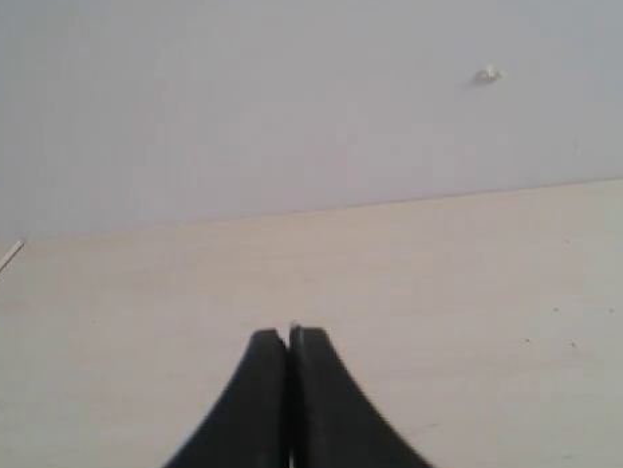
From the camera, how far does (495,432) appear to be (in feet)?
1.27

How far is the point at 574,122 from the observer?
2.037ft

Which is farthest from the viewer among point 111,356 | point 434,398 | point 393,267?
point 393,267

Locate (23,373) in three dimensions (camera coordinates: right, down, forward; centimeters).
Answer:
(-21.6, 10.4, 49.5)

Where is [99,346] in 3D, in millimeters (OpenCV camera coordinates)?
(-165, 88, 514)

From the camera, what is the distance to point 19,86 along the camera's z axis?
24.07 inches

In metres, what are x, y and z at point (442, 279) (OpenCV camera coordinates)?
(0.105, 0.036, 0.538)

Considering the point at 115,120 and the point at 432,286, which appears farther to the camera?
the point at 115,120

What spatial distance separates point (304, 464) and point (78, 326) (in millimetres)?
499

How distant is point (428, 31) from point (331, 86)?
0.319ft

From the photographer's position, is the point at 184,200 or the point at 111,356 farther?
the point at 184,200

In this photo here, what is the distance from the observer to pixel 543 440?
0.38 meters

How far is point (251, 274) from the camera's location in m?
0.58

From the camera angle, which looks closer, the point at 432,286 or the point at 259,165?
the point at 432,286

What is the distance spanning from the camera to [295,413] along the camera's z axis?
0.10 meters

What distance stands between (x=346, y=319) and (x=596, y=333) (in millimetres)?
170

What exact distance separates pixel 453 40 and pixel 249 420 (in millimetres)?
549

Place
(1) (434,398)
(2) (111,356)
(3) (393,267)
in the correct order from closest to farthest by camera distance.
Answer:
(1) (434,398), (2) (111,356), (3) (393,267)

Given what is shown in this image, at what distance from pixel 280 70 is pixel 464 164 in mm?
200

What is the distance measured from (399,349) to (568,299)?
0.433 feet

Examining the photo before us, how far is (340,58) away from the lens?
59.1cm

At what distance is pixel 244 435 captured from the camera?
0.270ft

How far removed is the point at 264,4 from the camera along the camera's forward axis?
567mm
